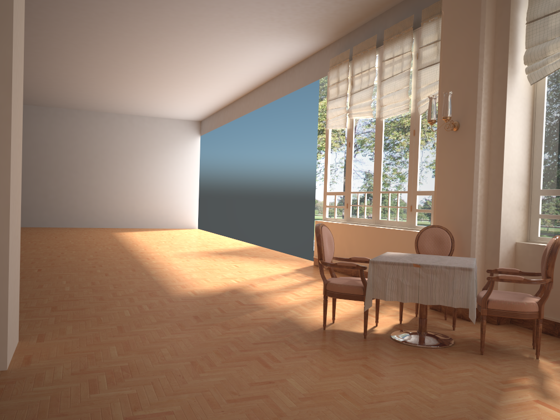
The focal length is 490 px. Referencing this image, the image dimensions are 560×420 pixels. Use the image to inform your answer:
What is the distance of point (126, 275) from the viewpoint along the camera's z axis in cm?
697

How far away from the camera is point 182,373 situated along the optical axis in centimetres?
313

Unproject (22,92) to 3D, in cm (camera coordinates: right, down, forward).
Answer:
(-189, -86, 362)

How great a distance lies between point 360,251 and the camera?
24.2ft

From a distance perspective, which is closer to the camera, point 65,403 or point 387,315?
point 65,403

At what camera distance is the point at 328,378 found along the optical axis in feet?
10.3

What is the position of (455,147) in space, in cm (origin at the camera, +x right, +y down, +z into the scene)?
(180, -64, 507)

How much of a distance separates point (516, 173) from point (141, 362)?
378 cm

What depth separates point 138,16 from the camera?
789cm

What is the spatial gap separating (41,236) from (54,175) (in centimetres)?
413

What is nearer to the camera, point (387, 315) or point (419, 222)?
point (387, 315)

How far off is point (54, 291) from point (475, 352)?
14.9 feet

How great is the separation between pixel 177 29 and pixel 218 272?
4219 mm

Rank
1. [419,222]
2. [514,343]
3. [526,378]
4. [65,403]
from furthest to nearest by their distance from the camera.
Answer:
[419,222]
[514,343]
[526,378]
[65,403]

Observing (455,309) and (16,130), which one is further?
(455,309)

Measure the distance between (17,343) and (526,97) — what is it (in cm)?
493

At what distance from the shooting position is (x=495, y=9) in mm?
4820

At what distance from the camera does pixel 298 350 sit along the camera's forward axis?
370 centimetres

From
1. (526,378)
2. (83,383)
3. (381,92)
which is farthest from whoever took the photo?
(381,92)

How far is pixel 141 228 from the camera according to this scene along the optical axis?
1758cm

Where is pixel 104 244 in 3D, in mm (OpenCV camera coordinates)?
(-3998, 798, 11203)

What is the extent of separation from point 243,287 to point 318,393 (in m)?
3.54

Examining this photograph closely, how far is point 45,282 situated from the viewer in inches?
245
